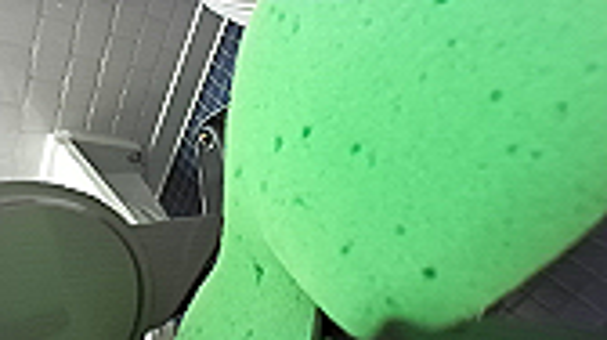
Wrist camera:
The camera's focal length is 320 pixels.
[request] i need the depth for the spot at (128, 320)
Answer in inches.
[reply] Depth: 7.7 in.
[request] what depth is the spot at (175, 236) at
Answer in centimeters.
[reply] The camera is 24.4 cm from the spot at (175, 236).
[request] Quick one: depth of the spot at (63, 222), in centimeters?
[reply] Roughly 17.4 cm.
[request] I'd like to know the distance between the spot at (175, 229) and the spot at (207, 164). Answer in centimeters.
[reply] I get 49.9 cm.
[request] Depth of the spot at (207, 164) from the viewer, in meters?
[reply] That's 0.730 m.
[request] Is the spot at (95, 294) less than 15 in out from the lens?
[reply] yep
